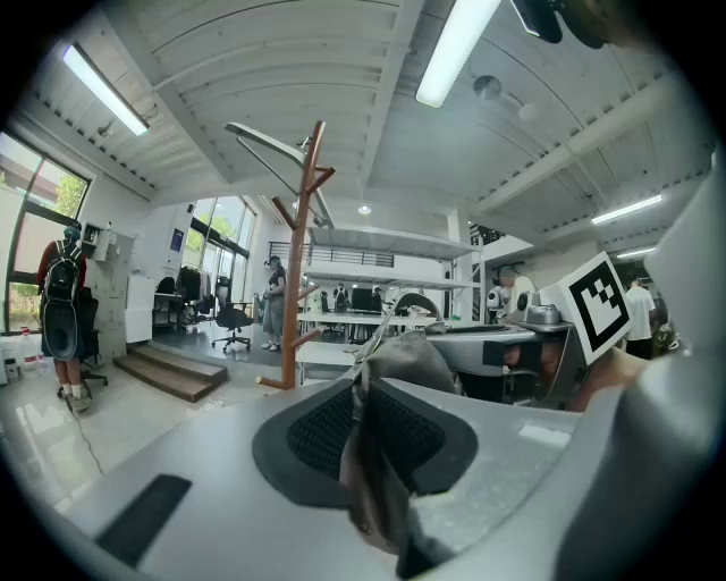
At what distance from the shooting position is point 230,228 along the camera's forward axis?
4.175 metres

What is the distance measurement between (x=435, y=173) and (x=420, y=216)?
1.571m

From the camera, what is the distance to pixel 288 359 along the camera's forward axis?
36.6 cm

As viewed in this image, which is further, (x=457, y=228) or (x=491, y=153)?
(x=457, y=228)

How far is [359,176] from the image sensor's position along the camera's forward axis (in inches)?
83.28

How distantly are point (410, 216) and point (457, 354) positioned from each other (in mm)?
3819

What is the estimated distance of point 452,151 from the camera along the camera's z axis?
1.547 meters

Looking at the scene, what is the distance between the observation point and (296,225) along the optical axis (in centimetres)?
39.4

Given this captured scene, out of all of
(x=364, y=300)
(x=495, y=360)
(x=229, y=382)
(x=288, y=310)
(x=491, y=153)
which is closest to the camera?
(x=495, y=360)

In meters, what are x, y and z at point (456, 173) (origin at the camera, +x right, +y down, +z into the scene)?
(1.267, -1.600, 1.876)

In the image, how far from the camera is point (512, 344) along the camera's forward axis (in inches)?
4.01

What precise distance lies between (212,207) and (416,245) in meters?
4.897

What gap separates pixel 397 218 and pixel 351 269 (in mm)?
2331

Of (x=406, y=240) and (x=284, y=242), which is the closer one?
(x=406, y=240)

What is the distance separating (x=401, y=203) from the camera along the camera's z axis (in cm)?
228.1

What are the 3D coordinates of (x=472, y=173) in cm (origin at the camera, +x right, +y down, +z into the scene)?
(148.4, -160.3, 181.3)

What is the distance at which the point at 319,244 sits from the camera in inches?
78.56
